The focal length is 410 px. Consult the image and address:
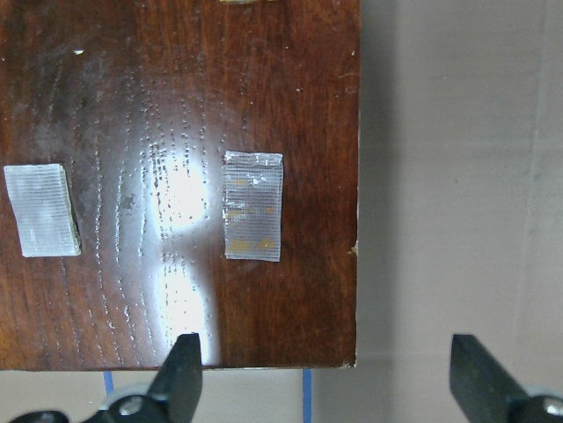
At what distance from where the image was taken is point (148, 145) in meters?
0.210

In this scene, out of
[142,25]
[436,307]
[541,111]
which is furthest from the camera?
[436,307]

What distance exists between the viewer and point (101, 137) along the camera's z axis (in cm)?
20.9

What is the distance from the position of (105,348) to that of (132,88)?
0.146m

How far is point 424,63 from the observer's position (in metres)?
0.364

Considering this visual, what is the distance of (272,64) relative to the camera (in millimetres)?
199

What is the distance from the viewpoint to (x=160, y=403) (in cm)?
10.6

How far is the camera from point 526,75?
0.365m

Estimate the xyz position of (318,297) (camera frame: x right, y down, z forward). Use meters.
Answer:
(0.016, 0.048, 0.226)

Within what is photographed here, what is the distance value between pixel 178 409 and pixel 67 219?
0.143 meters

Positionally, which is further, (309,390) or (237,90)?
(309,390)

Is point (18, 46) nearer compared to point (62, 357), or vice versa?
point (18, 46)

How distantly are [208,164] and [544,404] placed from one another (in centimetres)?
16.8

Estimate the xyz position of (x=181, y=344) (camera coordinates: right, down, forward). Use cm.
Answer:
(-3.4, 4.3, 13.2)

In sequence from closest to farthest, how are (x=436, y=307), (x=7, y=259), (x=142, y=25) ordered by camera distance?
1. (x=142, y=25)
2. (x=7, y=259)
3. (x=436, y=307)

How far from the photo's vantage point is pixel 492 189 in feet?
1.291

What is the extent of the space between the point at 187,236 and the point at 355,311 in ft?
0.329

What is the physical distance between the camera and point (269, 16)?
0.195 metres

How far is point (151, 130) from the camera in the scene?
0.683ft

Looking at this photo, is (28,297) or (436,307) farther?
(436,307)

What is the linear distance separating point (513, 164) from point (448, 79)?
0.103 metres

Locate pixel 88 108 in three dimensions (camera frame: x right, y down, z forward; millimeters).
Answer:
(-101, -51, 206)

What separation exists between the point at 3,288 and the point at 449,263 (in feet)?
1.219
